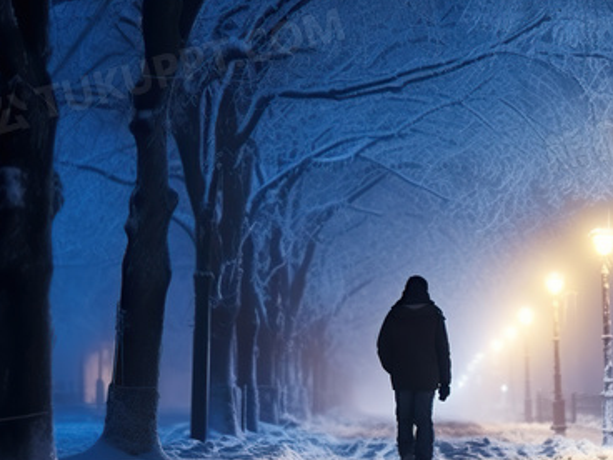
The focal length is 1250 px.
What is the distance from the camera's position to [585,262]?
6342 centimetres

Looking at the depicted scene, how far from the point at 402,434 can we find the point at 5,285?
538 cm

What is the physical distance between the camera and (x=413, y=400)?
14.1 metres

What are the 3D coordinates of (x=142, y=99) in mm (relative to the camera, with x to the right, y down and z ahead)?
(-1946, -1561, 15161)

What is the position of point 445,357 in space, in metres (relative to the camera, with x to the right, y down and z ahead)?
(1.59, 1.46, 14.20)

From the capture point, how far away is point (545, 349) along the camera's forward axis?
77.1 m

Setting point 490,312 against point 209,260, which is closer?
point 209,260

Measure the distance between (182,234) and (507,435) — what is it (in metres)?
20.6

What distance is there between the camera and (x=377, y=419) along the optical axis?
59710mm

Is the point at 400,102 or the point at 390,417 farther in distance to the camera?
the point at 390,417

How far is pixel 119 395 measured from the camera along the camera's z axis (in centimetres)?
1559

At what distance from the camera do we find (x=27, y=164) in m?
10.8

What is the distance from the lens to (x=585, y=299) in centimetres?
6821

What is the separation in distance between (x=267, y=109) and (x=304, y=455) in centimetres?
618

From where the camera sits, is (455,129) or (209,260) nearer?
(209,260)

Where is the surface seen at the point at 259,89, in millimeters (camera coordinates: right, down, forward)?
(-784, -2351, 21032)

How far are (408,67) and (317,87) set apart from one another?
1607mm

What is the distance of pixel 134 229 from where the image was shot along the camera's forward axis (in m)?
15.5

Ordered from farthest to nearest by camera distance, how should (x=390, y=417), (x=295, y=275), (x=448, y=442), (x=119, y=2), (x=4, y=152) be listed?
(x=390, y=417), (x=295, y=275), (x=448, y=442), (x=119, y=2), (x=4, y=152)

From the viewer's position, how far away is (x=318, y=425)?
43389 millimetres

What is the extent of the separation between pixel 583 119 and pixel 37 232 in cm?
1391

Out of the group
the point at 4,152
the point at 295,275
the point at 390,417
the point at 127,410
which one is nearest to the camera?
the point at 4,152

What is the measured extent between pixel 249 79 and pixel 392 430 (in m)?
19.3
